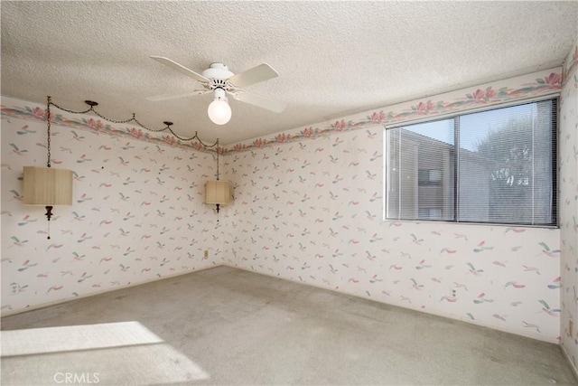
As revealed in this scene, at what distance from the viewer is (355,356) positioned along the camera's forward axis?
1.99 m

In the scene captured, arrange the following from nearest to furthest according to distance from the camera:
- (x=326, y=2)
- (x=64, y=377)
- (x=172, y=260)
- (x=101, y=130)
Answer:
(x=326, y=2) < (x=64, y=377) < (x=101, y=130) < (x=172, y=260)

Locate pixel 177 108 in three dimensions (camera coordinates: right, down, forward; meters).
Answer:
(-1.37, -1.04, 3.07)

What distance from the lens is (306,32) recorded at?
5.60ft

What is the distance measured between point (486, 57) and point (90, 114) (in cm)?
438

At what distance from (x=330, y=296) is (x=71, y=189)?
3.40 metres

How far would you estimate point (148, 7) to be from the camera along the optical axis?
58.9 inches

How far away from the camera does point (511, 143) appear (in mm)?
2396

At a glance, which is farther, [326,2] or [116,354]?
[116,354]

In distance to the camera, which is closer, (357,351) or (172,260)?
(357,351)

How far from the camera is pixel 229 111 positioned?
6.27 ft

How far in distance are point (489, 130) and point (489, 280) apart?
4.83 feet

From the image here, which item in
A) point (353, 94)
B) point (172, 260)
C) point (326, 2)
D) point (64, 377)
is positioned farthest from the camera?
point (172, 260)

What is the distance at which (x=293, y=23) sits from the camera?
1.62 meters

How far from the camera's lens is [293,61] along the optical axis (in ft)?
6.79

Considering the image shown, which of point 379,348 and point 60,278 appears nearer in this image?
point 379,348

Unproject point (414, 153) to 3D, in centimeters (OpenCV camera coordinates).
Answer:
(149, -47, 295)

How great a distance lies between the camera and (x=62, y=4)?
148cm

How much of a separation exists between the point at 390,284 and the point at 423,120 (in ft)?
6.38

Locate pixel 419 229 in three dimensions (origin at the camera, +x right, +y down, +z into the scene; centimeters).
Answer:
(146, 40, 279)

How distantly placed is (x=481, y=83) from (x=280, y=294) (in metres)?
3.28

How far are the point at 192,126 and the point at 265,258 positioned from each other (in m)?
2.45

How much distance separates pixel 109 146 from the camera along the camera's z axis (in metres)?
3.50
